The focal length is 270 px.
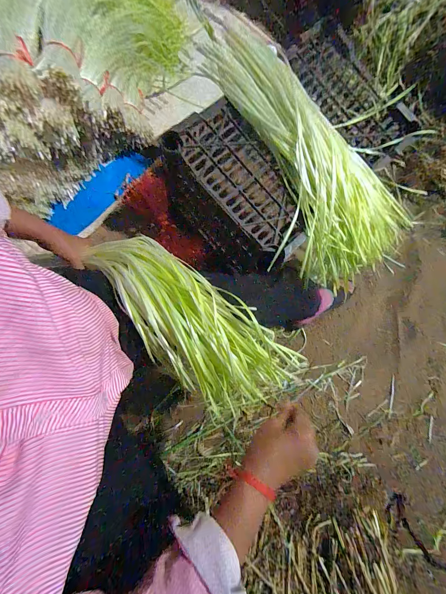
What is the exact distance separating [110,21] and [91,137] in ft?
0.832

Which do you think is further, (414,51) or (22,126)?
(414,51)

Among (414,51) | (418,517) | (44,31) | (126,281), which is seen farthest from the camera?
(414,51)

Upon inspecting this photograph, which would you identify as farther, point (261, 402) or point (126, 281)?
point (261, 402)

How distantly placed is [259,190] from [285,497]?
2.162ft

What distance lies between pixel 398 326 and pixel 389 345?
0.217 ft

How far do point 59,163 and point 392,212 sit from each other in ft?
2.563

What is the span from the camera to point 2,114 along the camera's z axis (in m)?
0.525

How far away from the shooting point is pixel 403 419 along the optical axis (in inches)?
30.24

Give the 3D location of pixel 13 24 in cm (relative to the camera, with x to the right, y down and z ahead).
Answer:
(-39.6, -51.7, 51.3)

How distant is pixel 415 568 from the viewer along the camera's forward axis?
0.697 m

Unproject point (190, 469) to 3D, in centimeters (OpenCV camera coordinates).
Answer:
(-8.4, 44.0, 68.9)

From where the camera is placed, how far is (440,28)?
0.775 metres

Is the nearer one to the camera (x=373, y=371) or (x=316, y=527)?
(x=316, y=527)

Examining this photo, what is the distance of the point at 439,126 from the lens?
0.818m

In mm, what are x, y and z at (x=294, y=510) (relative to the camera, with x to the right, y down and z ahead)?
(150, 451, 569)

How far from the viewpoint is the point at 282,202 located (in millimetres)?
546

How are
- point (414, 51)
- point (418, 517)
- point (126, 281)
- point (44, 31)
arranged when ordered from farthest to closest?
1. point (414, 51)
2. point (418, 517)
3. point (44, 31)
4. point (126, 281)

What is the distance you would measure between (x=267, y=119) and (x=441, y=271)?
734 mm

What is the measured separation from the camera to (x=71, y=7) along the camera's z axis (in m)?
0.550

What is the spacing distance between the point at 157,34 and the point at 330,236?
29.60 inches

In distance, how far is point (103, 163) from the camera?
76.4cm

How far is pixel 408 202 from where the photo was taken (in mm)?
894
